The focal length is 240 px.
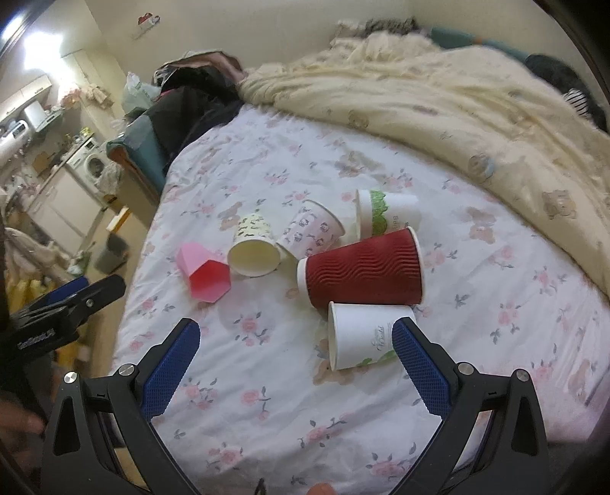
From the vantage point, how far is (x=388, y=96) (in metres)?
0.409

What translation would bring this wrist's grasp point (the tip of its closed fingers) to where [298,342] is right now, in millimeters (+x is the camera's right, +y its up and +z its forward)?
(2, -67, 133)

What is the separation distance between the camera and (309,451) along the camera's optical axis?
0.169m

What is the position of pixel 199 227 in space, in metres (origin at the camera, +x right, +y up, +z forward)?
(-0.187, 0.051, 0.428)

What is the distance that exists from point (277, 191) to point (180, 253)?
20.8 centimetres

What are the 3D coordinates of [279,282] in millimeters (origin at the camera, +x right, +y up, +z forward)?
(-22, -39, 319)

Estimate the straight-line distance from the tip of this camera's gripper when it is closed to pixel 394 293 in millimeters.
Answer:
125

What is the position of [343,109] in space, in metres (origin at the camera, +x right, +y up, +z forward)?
(0.109, 0.328, 0.455)

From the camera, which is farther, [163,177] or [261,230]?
[163,177]

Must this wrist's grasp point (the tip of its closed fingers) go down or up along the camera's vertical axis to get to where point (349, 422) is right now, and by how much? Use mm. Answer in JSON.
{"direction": "down", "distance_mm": 129}

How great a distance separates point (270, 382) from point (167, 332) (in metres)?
0.178

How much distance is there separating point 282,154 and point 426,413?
1.743 ft

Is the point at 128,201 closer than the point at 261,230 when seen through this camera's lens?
No

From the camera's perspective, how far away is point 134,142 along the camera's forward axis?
46.5cm

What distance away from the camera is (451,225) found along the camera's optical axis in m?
0.276

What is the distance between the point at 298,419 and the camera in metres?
0.201

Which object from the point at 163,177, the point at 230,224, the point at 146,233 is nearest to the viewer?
the point at 230,224

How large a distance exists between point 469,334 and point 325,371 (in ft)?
0.550

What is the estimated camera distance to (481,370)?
0.164 m

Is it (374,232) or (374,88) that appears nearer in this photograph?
(374,232)

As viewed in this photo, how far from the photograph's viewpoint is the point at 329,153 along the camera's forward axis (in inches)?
18.07

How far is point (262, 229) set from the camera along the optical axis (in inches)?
12.23

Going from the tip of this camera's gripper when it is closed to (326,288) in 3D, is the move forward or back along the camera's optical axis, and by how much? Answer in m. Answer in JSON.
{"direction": "forward", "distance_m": 0.107}

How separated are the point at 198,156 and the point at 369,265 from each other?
1.952ft

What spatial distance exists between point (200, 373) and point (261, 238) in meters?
0.196

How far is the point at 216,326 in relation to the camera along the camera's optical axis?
30.2 centimetres

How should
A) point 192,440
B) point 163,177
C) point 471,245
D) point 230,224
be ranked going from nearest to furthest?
point 192,440, point 471,245, point 230,224, point 163,177
